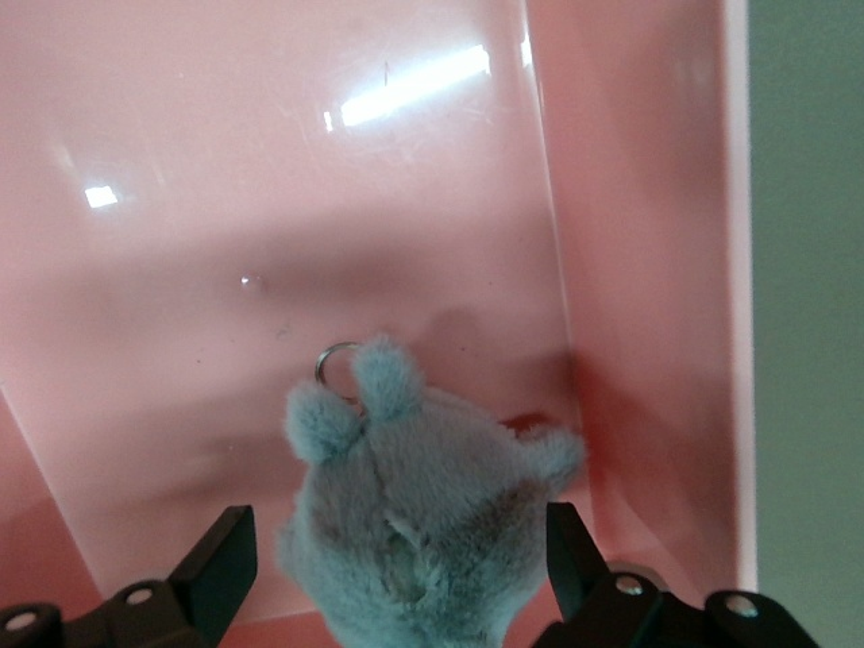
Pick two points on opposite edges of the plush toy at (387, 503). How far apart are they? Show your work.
True size: about 8.3 cm
Endpoints: (304, 461), (541, 581)
Apparent size = sqrt((541 - 304)^2 + (581 - 461)^2) = 266 px
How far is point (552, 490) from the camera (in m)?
0.169
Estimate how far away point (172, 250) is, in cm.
18.5
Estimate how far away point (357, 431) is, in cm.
16.5
